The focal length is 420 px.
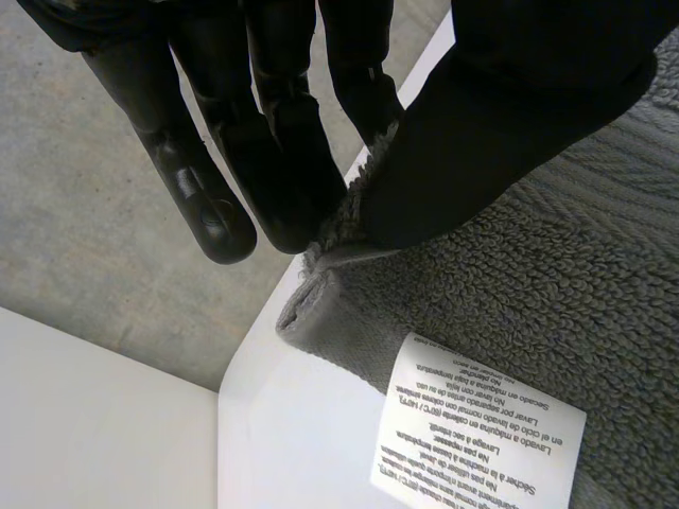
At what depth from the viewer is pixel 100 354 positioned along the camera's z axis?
19.63 inches

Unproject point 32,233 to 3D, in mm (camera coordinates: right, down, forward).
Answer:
(-352, -28, 471)

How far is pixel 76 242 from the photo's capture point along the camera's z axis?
486 mm

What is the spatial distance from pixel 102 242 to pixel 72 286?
0.07m

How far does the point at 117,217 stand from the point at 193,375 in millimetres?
232

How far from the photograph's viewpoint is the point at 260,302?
0.57m

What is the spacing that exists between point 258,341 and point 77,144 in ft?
1.00

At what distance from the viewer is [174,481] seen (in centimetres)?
38.1

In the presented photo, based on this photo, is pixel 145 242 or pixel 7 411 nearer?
pixel 7 411

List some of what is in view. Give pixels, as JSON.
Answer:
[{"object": "white care label", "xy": [477, 435]}]

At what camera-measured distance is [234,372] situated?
0.53 meters

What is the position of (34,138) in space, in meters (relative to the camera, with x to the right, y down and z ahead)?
(-0.332, -0.130, 0.448)

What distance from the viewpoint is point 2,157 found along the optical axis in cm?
44.5

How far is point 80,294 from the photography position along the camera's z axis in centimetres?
50.1

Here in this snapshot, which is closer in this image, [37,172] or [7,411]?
[7,411]

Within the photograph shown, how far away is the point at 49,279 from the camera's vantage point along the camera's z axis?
1.600ft

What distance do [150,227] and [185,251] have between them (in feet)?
0.16
